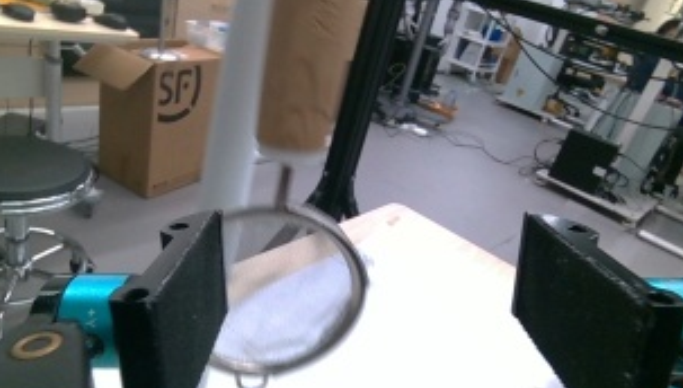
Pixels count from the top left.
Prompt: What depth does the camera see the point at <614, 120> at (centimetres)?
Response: 352.5 centimetres

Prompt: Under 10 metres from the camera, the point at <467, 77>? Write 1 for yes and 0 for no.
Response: 1

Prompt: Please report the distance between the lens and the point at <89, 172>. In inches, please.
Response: 44.4 inches

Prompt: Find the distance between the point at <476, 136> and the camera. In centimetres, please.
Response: 417.7 centimetres

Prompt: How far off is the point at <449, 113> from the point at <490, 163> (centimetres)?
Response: 90.8 centimetres

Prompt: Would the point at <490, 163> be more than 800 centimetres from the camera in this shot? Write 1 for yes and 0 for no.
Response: 0

